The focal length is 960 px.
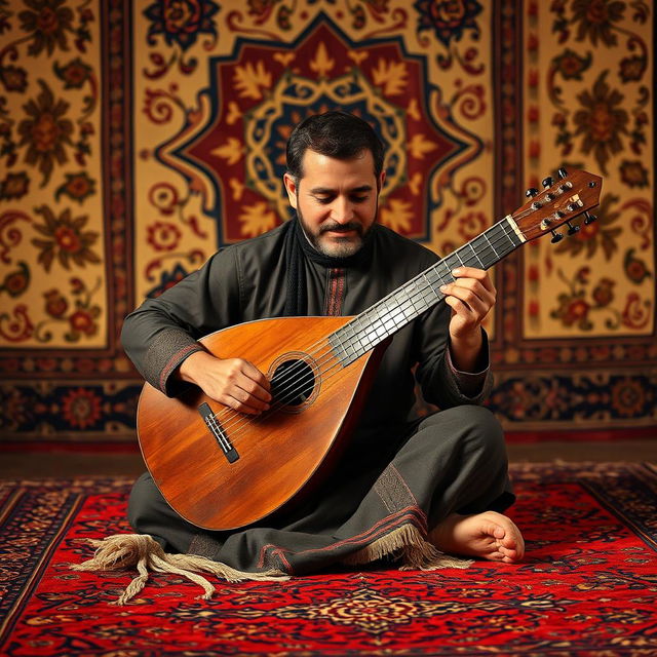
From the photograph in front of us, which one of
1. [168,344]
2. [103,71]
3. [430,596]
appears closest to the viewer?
[430,596]

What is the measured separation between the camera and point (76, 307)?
12.5 feet

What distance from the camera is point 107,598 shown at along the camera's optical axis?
6.47 ft

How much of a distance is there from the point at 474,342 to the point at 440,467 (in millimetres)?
294

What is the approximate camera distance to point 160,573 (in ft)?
7.07

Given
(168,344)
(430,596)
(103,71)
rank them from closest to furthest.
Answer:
(430,596)
(168,344)
(103,71)

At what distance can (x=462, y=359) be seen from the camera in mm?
2227

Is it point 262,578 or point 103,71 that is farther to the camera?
point 103,71

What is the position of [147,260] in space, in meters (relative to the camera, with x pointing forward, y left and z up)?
(3.80, 0.72, 0.27)

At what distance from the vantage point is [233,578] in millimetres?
2084

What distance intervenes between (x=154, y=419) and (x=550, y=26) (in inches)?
95.3

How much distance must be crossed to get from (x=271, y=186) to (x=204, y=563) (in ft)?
6.52

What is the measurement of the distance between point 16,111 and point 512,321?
2.12 m

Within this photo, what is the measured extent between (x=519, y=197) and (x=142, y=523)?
7.13 ft

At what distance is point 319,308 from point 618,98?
2.05 metres

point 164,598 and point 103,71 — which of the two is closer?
point 164,598

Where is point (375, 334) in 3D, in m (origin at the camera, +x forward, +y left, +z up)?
(2.14, -0.10, -0.01)

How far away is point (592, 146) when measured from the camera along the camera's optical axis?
12.6 feet

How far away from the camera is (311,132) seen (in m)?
2.29

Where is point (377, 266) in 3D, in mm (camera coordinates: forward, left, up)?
(2414, -122, 156)

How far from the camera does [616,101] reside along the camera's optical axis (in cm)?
383

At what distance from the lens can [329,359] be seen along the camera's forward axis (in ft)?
7.15
